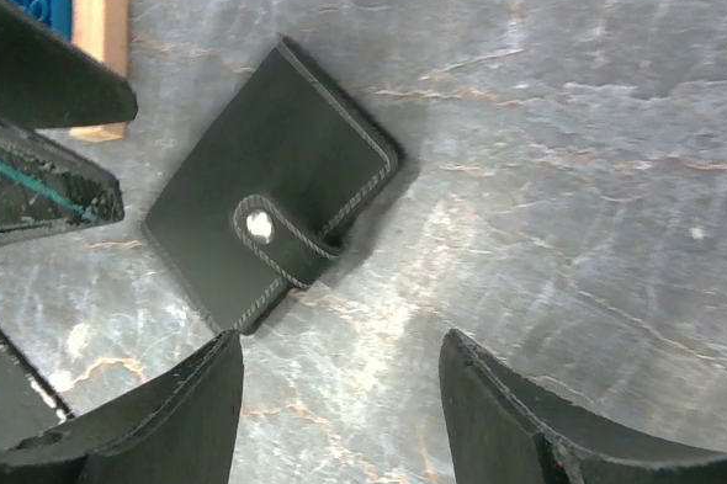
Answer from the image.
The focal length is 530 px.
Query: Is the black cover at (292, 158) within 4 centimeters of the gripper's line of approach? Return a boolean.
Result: True
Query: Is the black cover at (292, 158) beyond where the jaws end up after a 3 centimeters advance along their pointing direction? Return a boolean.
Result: True
